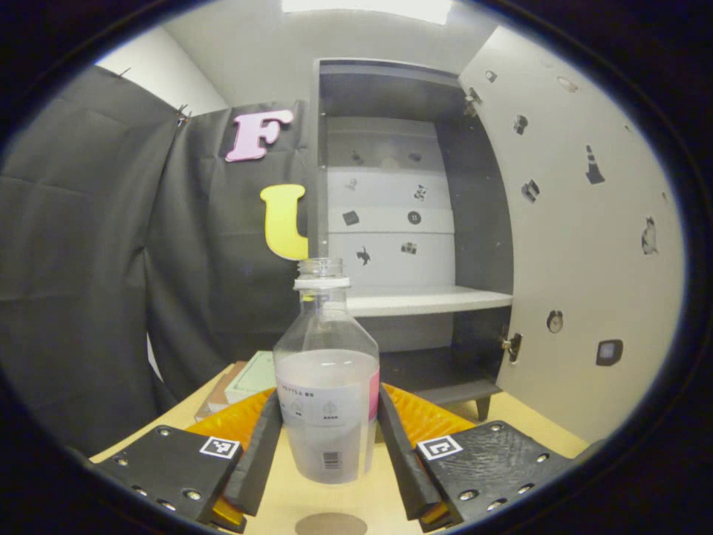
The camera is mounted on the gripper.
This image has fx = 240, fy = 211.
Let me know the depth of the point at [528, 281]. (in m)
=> Approximately 0.340 m.
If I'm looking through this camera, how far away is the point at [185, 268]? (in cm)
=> Approximately 75.9 cm.
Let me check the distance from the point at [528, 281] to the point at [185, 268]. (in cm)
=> Approximately 106.4 cm.
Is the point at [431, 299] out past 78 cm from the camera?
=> No.
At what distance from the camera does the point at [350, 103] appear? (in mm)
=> Approximately 569 mm.
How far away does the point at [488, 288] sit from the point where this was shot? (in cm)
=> Approximately 48.9 cm.
